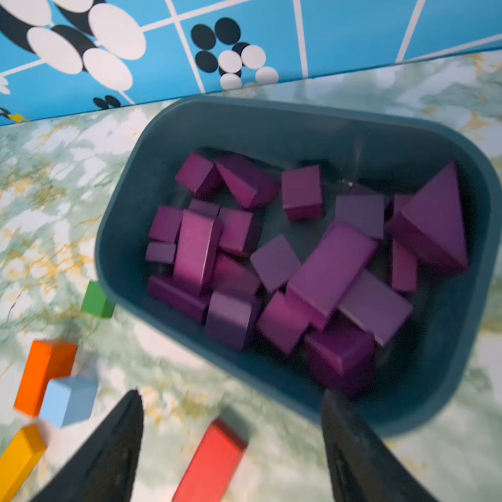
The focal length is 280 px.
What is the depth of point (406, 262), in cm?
17.1
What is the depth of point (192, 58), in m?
0.291
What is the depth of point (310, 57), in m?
0.268
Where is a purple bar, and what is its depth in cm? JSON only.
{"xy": [377, 309], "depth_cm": 17.0}
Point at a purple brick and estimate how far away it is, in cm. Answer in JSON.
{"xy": [274, 260], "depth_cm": 20.0}
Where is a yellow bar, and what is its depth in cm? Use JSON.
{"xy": [3, 482], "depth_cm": 25.6}
